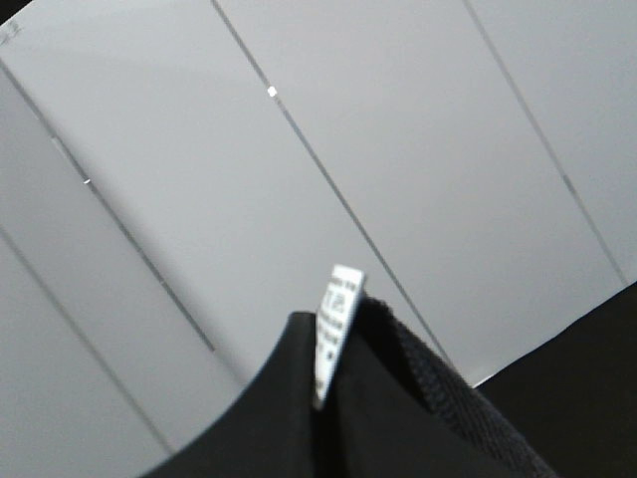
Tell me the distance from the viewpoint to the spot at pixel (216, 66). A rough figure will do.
roughly 89 centimetres

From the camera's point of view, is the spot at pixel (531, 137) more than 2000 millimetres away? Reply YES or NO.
NO

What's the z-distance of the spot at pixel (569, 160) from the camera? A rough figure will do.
roughly 100 centimetres

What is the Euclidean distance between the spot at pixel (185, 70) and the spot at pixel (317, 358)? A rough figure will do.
roughly 88 centimetres

